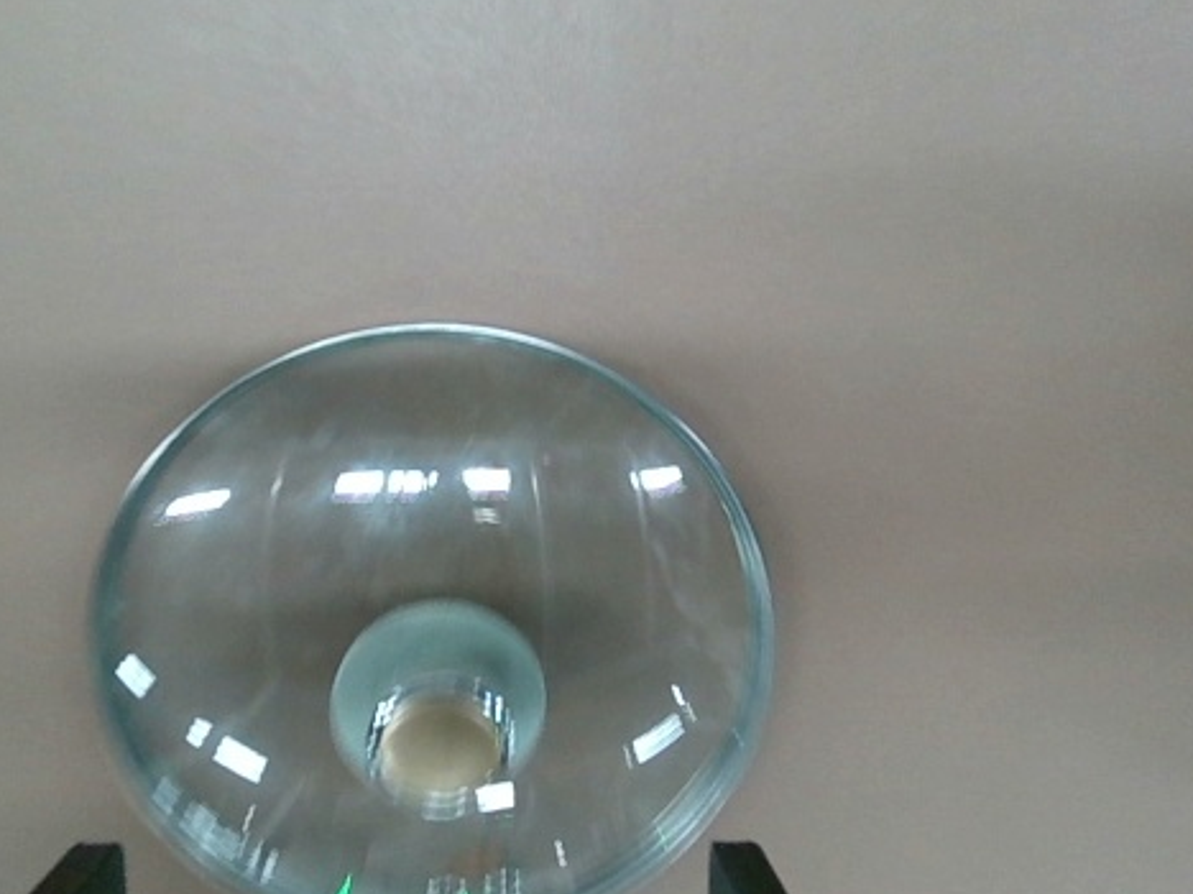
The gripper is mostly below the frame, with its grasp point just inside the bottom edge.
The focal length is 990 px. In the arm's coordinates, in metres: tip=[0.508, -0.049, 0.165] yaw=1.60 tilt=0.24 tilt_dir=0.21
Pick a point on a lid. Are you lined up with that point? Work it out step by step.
Lid: at (427, 532)
Where the gripper would land: (428, 526)
Error right in the image ≈ 0.000 m
Error up in the image ≈ -0.002 m
Image right, in the arm's axes = (cos(yaw), sin(yaw)) = (cos(1.60), sin(1.60)) = (-0.029, 1.000)
Image up, in the arm's axes = (-sin(yaw), cos(yaw)) = (-1.000, -0.029)
Move = error right × image right + error up × image up = 0.000 × (-0.029, 1.000) + (-0.002) × (-1.000, -0.029) = (0.002, 0.000) m
New position = tip + move = (0.508, -0.049) + (0.002, 0.000) = (0.510, -0.049) m
Distance to move = √(0.002² + 0.000²) = 0.002 m
Lined up (within 0.02 m)? 0.002 < 0.02, so yes
